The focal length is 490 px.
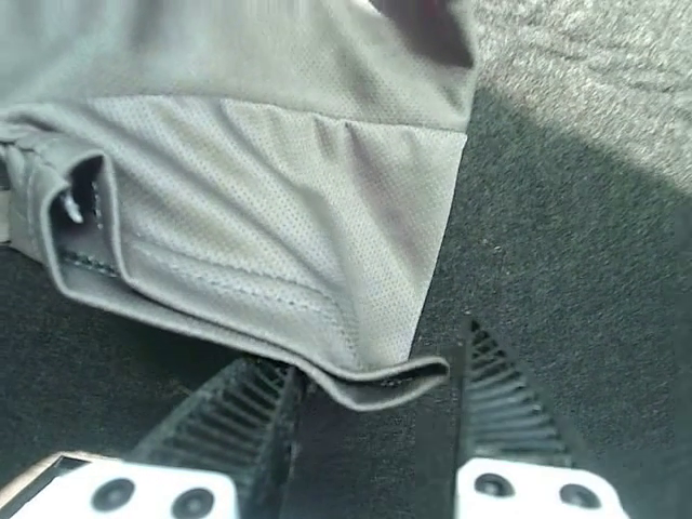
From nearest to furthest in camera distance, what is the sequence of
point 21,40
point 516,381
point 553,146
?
point 516,381, point 21,40, point 553,146

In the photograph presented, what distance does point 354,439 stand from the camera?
194 mm

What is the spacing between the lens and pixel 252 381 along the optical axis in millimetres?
105

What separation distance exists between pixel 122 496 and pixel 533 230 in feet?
0.525

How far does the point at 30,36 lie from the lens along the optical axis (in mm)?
143

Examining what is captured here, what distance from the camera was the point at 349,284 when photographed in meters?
0.156

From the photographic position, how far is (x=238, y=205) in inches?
5.85

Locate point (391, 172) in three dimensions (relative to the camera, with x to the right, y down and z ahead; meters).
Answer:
(0.011, -0.029, 0.161)

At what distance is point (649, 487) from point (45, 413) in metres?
0.252

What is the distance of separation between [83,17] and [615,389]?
0.237m

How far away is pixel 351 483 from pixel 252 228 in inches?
4.54

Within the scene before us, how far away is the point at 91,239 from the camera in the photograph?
0.142m

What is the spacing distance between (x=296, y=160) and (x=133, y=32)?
60mm

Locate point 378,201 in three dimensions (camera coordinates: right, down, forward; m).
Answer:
(0.007, -0.019, 0.162)

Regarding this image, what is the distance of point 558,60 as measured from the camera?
174mm

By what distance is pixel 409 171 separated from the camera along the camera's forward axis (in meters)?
0.161

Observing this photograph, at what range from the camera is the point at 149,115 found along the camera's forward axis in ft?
0.483

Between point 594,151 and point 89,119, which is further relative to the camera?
point 594,151

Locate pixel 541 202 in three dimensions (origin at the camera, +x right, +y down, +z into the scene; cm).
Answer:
(6.9, -2.2, 18.5)

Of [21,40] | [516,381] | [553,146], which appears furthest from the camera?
[553,146]

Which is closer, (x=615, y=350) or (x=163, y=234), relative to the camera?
(x=163, y=234)

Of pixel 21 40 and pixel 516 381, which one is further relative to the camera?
pixel 21 40

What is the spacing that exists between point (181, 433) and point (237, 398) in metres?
0.014
